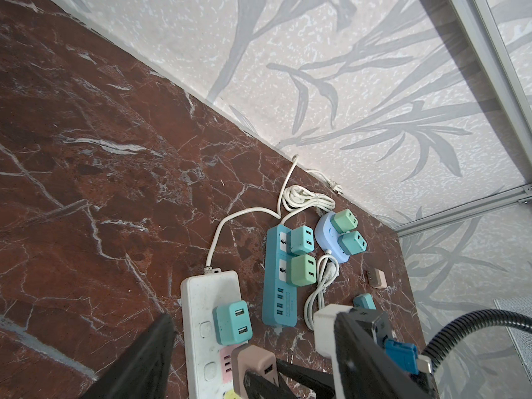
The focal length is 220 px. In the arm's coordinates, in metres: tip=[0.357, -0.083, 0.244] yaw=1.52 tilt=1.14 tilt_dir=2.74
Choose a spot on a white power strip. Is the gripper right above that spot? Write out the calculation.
White power strip: pixel (212, 290)
Where the gripper would land: (128, 340)
Gap right in the picture ~ 0.083 m
Gap up in the picture ~ 0.055 m
Picture right, in the arm's axes = (cos(yaw), sin(yaw)) = (cos(1.52), sin(1.52)) = (0.051, 0.999)
Picture up, in the arm's axes = (-sin(yaw), cos(yaw)) = (-0.999, 0.051)
Move = gap right * picture right + gap up * picture up = 0.083 * (0.051, 0.999) + 0.055 * (-0.999, 0.051) = (-0.051, 0.086) m
Goal = tip + move = (0.357, -0.083) + (-0.051, 0.086) = (0.306, 0.003) m
Length of the move = sqrt((-0.051)**2 + 0.086**2) = 0.100 m
Lined up (within 0.02 m)? 0.100 >= 0.02, so no
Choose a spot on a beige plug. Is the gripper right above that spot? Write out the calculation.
Beige plug: pixel (252, 358)
Where the gripper would land: (128, 340)
Gap right in the picture ~ 0.100 m
Gap up in the picture ~ -0.015 m
Picture right, in the arm's axes = (cos(yaw), sin(yaw)) = (cos(1.52), sin(1.52)) = (0.051, 0.999)
Picture up, in the arm's axes = (-sin(yaw), cos(yaw)) = (-0.999, 0.051)
Move = gap right * picture right + gap up * picture up = 0.100 * (0.051, 0.999) + (-0.015) * (-0.999, 0.051) = (0.020, 0.099) m
Goal = tip + move = (0.357, -0.083) + (0.020, 0.099) = (0.377, 0.016) m
Length of the move = sqrt(0.020**2 + 0.099**2) = 0.101 m
Lined up (within 0.02 m)? 0.101 >= 0.02, so no
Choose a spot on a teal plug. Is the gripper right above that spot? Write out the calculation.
Teal plug: pixel (234, 331)
Where the gripper would land: (128, 340)
Gap right in the picture ~ 0.092 m
Gap up in the picture ~ 0.008 m
Picture right, in the arm's axes = (cos(yaw), sin(yaw)) = (cos(1.52), sin(1.52)) = (0.051, 0.999)
Picture up, in the arm's axes = (-sin(yaw), cos(yaw)) = (-0.999, 0.051)
Move = gap right * picture right + gap up * picture up = 0.092 * (0.051, 0.999) + 0.008 * (-0.999, 0.051) = (-0.003, 0.092) m
Goal = tip + move = (0.357, -0.083) + (-0.003, 0.092) = (0.354, 0.009) m
Length of the move = sqrt((-0.003)**2 + 0.092**2) = 0.092 m
Lined up (within 0.02 m)? 0.092 >= 0.02, so no
